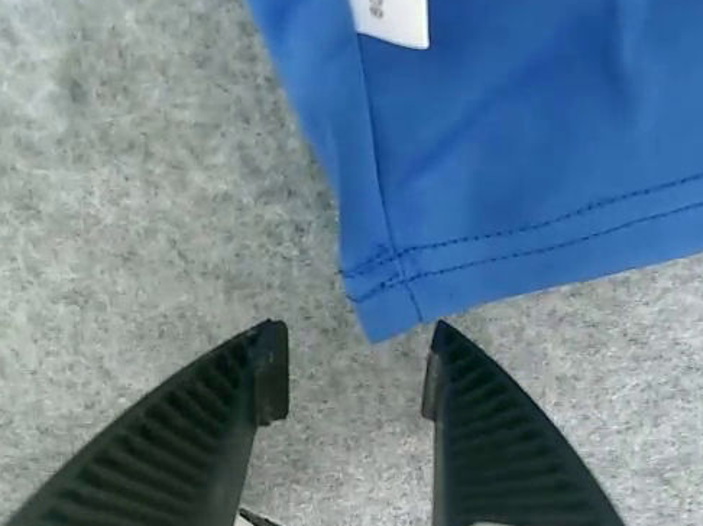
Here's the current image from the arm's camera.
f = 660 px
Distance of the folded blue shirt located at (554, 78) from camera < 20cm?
Yes
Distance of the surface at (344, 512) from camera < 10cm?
No
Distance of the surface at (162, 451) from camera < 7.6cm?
No
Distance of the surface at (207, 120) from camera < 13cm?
No
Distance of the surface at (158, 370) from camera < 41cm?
Yes
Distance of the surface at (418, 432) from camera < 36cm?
Yes
